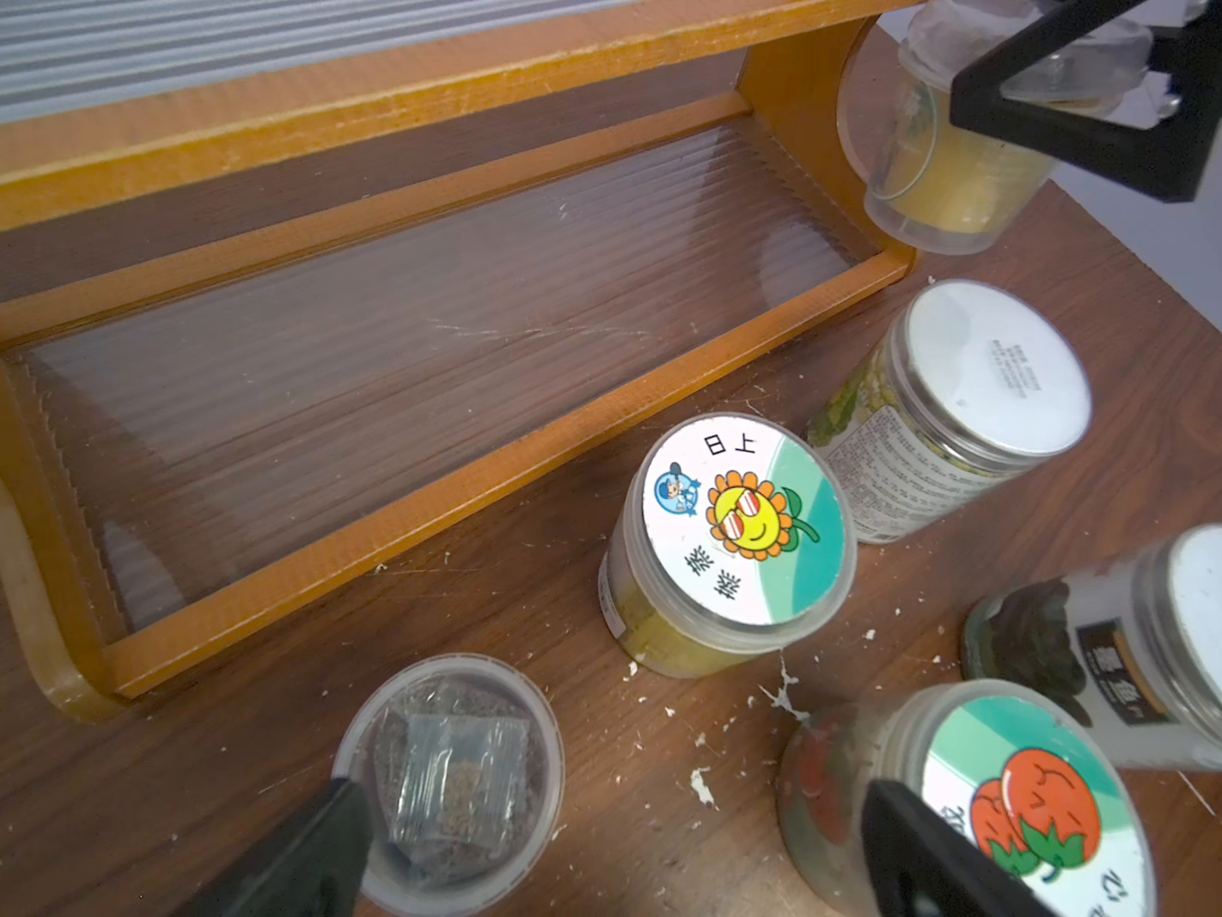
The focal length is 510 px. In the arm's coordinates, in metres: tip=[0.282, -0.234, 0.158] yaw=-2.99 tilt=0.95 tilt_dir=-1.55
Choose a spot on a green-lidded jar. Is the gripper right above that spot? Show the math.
Green-lidded jar: at (726, 571)
Going straight down, the gripper lands at: (564, 783)
Gap right in the image: about 0.050 m
Gap up in the image: about 0.059 m
Image right, in the arm's axes = (cos(yaw), sin(yaw)) = (cos(-2.99), sin(-2.99)) = (-0.989, -0.151)
Image up, in the arm's axes = (-sin(yaw), cos(yaw)) = (0.151, -0.989)
Move = gap right * image right + gap up * image up = 0.050 * (-0.989, -0.151) + 0.059 * (0.151, -0.989) = (-0.041, -0.066) m
Goal = tip + move = (0.282, -0.234) + (-0.041, -0.066) = (0.241, -0.300) m
Length of the move = sqrt((-0.041)^2 + (-0.066)^2) = 0.078 m
Lined up (within 0.02 m)? 0.078 >= 0.02, so no
